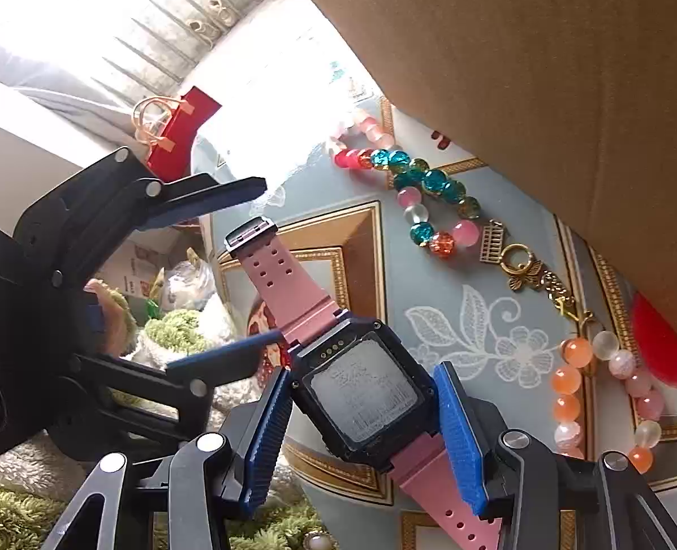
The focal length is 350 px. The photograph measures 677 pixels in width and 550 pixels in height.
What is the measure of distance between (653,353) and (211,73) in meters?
1.996

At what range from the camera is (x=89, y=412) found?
97 mm

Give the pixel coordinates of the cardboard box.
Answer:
[611, 87]

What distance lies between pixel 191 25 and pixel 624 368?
2462mm

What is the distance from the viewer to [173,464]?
0.207 feet

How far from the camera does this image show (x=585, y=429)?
8.2 centimetres

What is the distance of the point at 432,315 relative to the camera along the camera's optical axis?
0.377ft

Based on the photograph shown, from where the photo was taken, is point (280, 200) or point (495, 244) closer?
point (495, 244)

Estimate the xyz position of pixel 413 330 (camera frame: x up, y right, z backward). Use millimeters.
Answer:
(-19, 26, -117)

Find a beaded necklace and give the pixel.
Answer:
(430, 196)

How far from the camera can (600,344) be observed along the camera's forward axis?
85mm

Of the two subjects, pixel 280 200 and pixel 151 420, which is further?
pixel 280 200

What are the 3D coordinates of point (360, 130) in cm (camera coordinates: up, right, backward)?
(6.4, 0.9, -14.5)

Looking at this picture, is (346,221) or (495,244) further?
(346,221)

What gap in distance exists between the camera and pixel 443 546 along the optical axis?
3.26 inches

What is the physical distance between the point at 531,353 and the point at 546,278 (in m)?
0.025

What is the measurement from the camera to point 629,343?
8.1 cm

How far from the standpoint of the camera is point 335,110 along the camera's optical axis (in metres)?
0.157

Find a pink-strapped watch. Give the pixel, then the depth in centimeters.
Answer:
(366,397), 10.6 centimeters

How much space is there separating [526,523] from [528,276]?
0.079 metres
